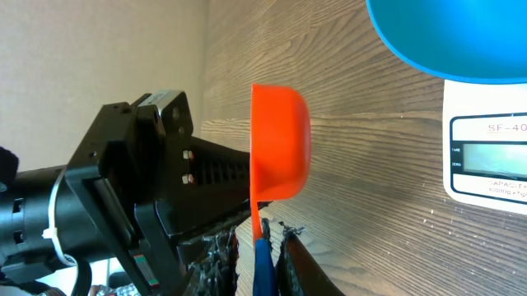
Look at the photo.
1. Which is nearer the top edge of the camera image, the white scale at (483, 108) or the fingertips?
the white scale at (483, 108)
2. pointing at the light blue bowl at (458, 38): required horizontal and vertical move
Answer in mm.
121 to the right / 64 up
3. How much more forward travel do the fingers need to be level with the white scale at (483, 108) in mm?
99
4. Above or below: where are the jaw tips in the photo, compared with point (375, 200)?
below
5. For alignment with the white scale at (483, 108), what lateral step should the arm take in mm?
147 to the right
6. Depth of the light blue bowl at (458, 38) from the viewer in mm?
163
